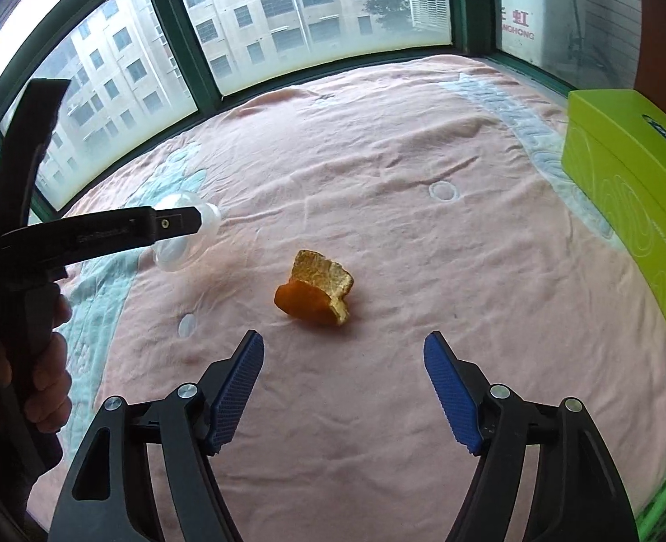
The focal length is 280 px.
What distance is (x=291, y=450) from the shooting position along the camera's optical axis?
0.429ft

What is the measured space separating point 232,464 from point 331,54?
0.676 m

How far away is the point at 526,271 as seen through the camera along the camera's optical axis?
0.508 feet

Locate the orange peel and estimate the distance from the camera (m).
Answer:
[317,290], 0.159 m

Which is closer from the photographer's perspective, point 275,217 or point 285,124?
point 275,217

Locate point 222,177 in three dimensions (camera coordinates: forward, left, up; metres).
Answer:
(0.306, 0.135, 0.112)

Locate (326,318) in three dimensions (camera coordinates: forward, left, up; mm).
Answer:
(160, 4, -27)

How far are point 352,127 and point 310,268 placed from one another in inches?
8.63

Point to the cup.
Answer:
(181,242)

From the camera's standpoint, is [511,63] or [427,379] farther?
[511,63]

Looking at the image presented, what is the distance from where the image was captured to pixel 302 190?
0.824ft

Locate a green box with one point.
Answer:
(640, 188)

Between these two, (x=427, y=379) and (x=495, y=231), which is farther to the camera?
(x=495, y=231)

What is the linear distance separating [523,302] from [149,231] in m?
0.215

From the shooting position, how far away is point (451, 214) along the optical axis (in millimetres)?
197

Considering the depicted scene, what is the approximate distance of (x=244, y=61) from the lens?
1.429 feet

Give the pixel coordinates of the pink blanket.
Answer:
(409, 242)

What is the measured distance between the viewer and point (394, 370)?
5.71 inches

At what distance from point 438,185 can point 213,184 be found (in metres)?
0.252

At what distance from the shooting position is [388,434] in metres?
0.126

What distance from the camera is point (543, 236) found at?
0.165 meters
